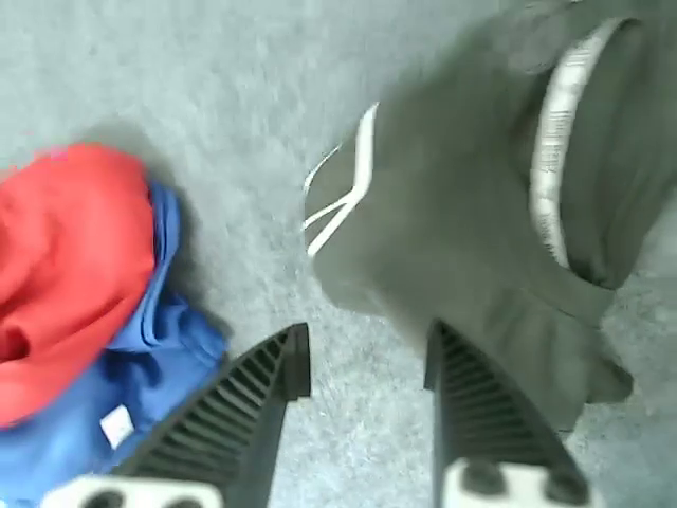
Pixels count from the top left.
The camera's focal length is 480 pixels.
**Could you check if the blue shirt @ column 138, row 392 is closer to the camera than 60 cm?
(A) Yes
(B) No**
(A)

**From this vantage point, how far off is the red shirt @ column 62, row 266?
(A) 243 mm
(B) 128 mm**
(A)

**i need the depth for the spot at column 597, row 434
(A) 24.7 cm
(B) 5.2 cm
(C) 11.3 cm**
(A)

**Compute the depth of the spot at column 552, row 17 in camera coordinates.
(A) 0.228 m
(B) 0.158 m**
(A)

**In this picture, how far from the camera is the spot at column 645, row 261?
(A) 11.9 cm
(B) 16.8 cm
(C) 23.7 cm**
(C)

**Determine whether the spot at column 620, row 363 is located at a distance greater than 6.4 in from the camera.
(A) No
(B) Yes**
(B)

